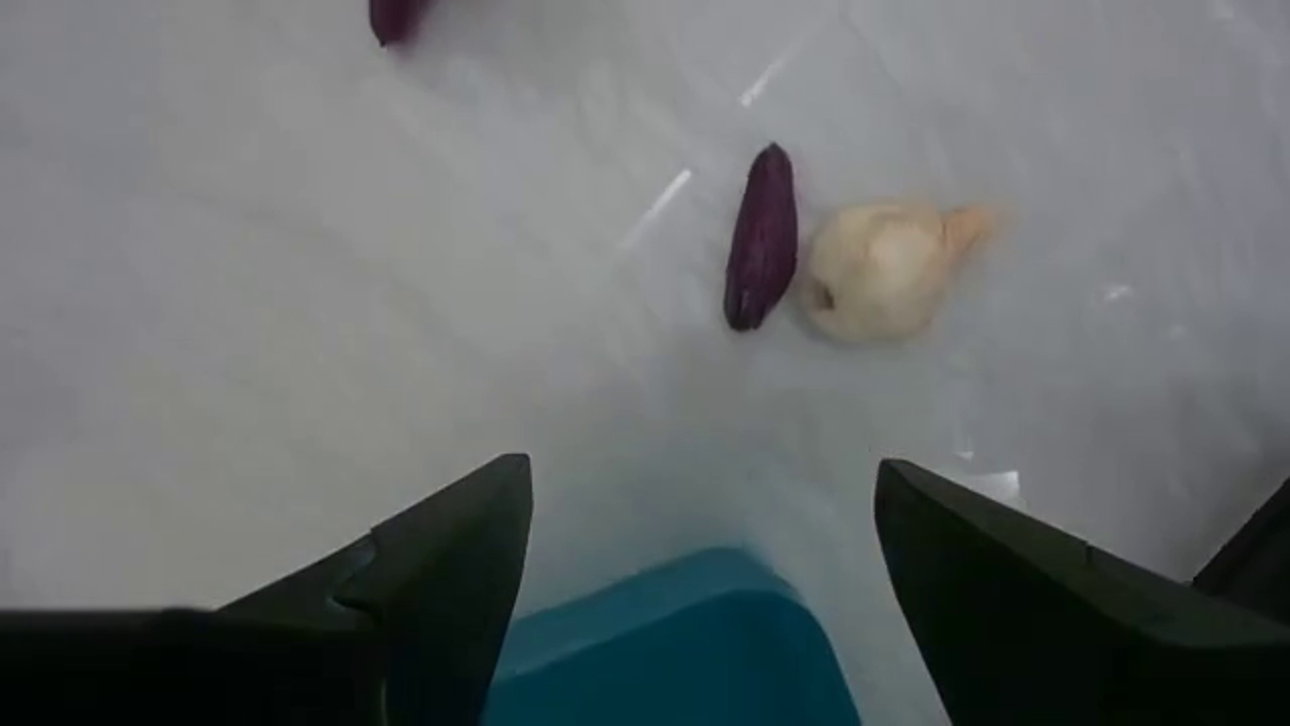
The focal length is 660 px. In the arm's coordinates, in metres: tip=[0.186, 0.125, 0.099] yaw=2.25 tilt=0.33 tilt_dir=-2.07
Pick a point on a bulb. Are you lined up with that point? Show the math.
Bulb: pixel (885, 271)
Where the gripper would land: (723, 405)
Offset right in the picture ≈ 0.043 m
Offset up in the picture ≈ 0.041 m
Picture right, in the arm's axes = (cos(yaw), sin(yaw)) = (cos(2.25), sin(2.25)) = (-0.628, 0.778)
Picture up, in the arm's axes = (-sin(yaw), cos(yaw)) = (-0.778, -0.628)
Move = offset right × picture right + offset up × picture up = 0.043 × (-0.628, 0.778) + 0.041 × (-0.778, -0.628) = (-0.059, 0.008) m
Goal = tip + move = (0.186, 0.125) + (-0.059, 0.008) = (0.127, 0.133) m
Distance to move = √((-0.059)² + 0.008²) = 0.060 m
Lined up (within 0.02 m)? 0.060 ≥ 0.02, so no
